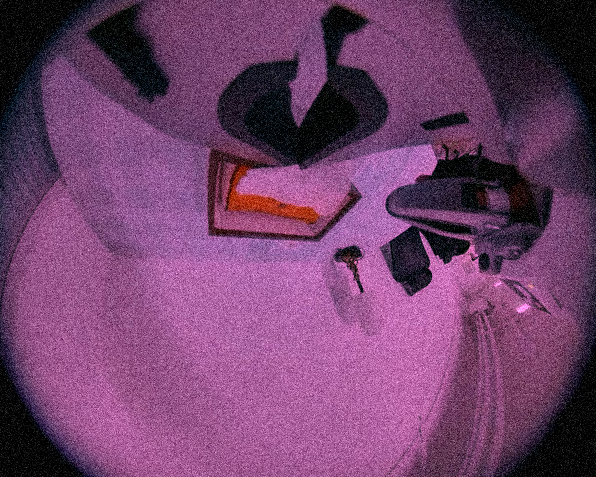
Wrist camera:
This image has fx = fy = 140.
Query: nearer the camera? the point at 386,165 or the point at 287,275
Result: point at 386,165
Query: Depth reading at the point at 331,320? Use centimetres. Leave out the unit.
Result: 53.2
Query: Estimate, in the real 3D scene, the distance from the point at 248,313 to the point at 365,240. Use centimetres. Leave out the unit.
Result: 56.2
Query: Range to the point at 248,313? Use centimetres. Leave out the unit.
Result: 41.1
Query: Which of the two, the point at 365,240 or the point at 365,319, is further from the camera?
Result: point at 365,240
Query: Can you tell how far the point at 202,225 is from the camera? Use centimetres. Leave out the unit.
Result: 29.5
